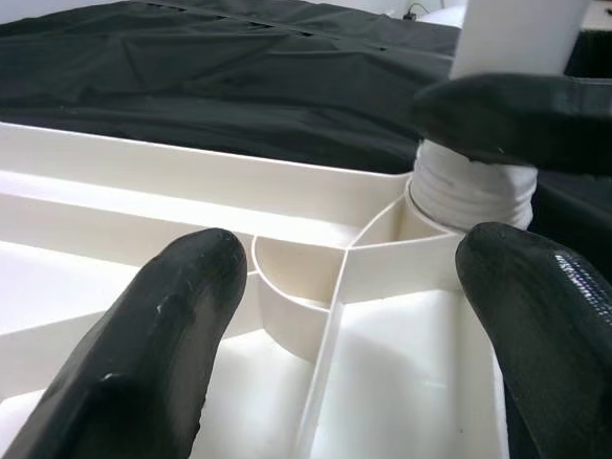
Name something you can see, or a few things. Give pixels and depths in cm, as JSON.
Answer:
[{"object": "ribbed leg socket", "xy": [471, 186], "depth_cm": 15.4}]

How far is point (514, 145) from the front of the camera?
11.9 centimetres

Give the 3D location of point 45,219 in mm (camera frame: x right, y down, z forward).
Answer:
(-113, -4, 187)

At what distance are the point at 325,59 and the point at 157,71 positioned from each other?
0.141 meters

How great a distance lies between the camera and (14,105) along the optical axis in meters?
0.305

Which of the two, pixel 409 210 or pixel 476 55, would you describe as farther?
pixel 409 210

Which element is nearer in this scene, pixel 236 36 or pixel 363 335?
pixel 363 335

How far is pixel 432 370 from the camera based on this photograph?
0.477 ft

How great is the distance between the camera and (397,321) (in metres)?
0.162

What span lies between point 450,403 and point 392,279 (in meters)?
0.049

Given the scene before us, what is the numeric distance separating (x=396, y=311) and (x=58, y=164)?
186mm

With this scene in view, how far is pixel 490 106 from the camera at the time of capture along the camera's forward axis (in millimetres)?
119

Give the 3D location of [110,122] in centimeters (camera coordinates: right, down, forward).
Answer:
(-13.1, -7.3, 28.8)

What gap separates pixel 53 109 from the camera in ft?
0.992

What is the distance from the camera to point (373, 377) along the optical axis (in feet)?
0.475

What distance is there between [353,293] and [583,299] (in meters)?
0.108

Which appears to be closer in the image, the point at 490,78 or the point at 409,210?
the point at 490,78

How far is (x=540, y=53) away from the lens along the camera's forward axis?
12.2 centimetres
